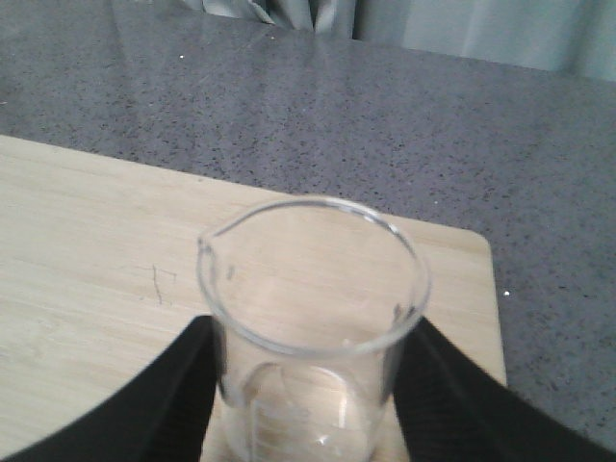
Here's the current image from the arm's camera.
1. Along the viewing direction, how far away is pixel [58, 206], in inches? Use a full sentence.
The distance between the lens and pixel [58, 206] is 7.9in.
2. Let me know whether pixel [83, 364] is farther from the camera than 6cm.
Yes.
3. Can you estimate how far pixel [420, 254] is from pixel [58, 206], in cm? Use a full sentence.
The direct distance between pixel [58, 206] and pixel [420, 254] works out to 15.1cm.
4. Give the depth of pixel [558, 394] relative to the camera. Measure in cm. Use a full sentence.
The distance between the lens and pixel [558, 394] is 16.8cm.
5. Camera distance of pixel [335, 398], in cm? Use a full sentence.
The camera is separated from pixel [335, 398] by 12.3cm.
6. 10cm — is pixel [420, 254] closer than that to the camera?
No.
